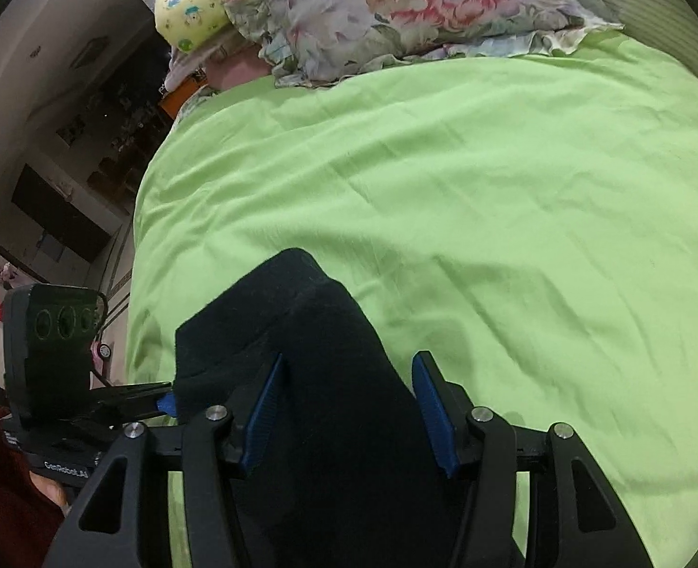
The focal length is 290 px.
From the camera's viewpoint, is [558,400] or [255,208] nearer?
[558,400]

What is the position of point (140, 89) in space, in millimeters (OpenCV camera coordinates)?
(-2216, -2059, 1946)

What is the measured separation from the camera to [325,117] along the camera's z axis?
0.221m

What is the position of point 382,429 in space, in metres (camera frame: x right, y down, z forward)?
(0.013, 0.057, 0.103)

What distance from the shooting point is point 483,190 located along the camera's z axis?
0.128m

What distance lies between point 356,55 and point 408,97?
10.5 centimetres

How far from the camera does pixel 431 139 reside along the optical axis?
15.7cm

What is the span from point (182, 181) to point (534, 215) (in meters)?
0.336

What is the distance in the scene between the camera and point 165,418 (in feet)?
0.548

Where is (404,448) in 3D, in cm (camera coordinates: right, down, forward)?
(2.2, 6.4, 9.9)

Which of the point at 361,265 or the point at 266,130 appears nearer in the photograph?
the point at 361,265

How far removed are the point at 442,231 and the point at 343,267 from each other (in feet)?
0.186

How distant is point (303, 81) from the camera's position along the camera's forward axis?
27.1 centimetres

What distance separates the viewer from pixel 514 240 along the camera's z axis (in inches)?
4.48

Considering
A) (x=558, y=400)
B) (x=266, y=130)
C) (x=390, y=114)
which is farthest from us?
(x=266, y=130)

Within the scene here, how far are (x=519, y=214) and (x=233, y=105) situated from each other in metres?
0.322

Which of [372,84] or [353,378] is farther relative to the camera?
[372,84]

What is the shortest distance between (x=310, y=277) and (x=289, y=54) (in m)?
0.289

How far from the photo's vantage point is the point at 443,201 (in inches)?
5.46

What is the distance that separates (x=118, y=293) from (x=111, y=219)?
1.248 meters

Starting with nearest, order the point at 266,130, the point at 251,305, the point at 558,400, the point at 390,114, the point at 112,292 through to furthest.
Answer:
1. the point at 558,400
2. the point at 251,305
3. the point at 390,114
4. the point at 266,130
5. the point at 112,292

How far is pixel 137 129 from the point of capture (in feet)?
7.331

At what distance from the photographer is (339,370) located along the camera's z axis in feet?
0.377
